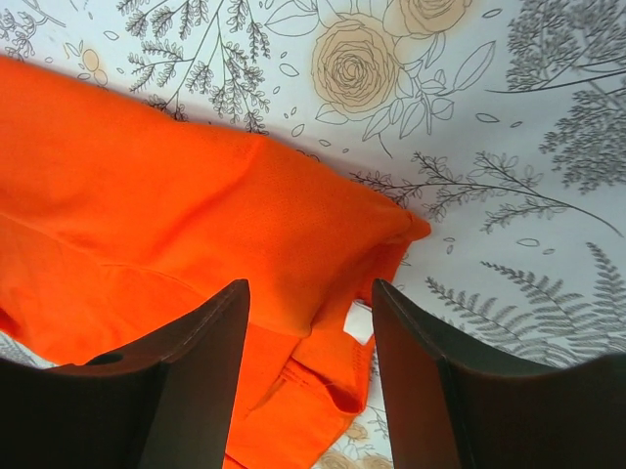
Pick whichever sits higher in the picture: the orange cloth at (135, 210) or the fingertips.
The orange cloth at (135, 210).
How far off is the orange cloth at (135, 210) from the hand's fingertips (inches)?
6.3 inches.
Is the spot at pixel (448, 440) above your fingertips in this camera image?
No.
